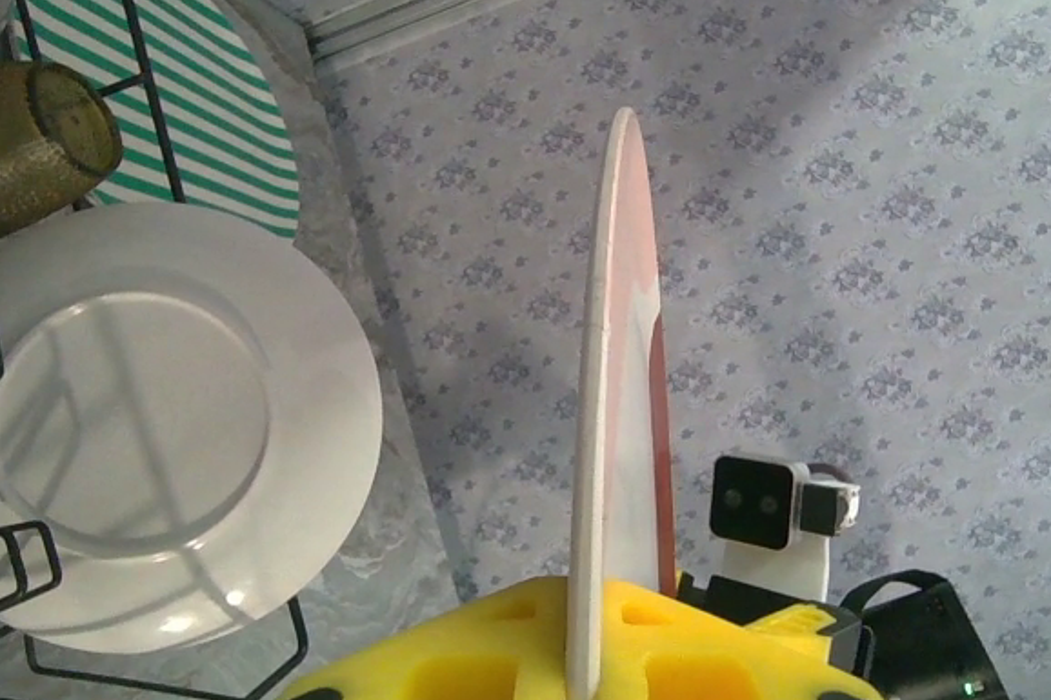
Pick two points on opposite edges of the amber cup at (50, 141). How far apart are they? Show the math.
Actual size ≈ 6.3 cm
Endpoints: (50, 62), (50, 213)
Size in the image = 213 − 62 = 151 px
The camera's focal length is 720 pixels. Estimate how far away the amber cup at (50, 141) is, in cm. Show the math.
Depth = focal length × actual size / size in the image = 720 × 6.3 / 151 = 30.0 cm
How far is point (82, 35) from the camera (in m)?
0.436
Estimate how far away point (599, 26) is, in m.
0.769
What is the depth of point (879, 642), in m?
0.355
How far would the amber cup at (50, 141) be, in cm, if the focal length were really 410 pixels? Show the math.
Depth = focal length × actual size / size in the image = 410 × 6.3 / 151 = 17.1 cm
